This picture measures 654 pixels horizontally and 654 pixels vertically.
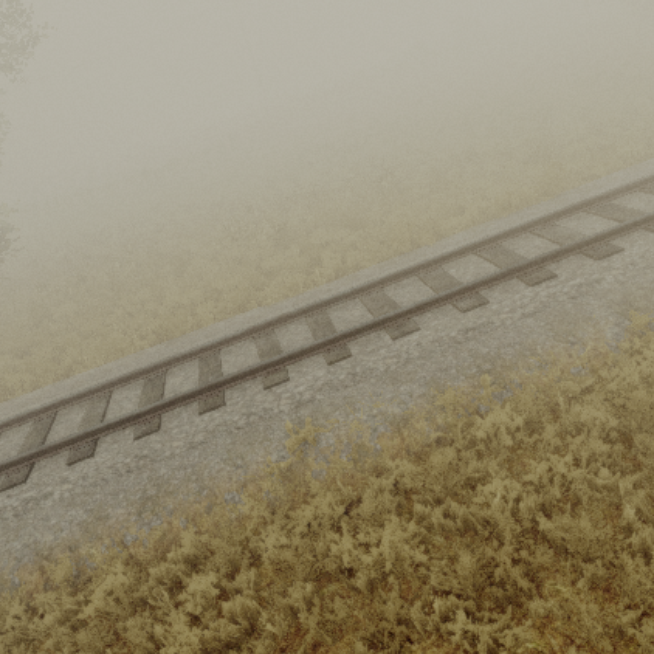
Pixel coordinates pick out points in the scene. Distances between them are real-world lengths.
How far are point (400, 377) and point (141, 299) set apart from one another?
1046 cm

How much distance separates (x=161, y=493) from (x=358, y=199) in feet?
42.9

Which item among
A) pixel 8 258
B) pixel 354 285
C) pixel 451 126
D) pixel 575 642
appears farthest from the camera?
pixel 8 258

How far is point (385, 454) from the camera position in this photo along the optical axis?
6.44 meters

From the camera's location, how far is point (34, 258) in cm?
2540

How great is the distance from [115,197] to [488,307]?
3234 centimetres

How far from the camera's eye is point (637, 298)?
7.29 meters

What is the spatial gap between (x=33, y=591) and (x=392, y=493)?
481 centimetres

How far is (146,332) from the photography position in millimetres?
13112

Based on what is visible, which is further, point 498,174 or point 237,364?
point 498,174

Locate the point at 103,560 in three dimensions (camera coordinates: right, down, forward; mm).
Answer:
(-2904, 3037, 6215)

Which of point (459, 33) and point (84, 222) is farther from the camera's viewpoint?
point (459, 33)

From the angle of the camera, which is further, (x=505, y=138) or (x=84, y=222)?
(x=84, y=222)

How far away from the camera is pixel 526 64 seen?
1292 inches

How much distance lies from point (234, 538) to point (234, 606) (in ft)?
3.09

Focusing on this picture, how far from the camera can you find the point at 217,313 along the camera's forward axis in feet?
40.5

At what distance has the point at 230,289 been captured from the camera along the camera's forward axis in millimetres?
13749

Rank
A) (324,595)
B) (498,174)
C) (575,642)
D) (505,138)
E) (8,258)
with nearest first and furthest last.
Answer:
(575,642) → (324,595) → (498,174) → (505,138) → (8,258)

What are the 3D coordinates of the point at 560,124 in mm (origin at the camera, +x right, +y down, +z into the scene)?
(8220, -6993, 18136)

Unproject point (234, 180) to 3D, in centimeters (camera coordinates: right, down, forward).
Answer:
(-501, -784, 2857)

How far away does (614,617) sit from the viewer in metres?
3.78

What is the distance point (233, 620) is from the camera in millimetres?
5004

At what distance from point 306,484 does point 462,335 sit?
3344 mm
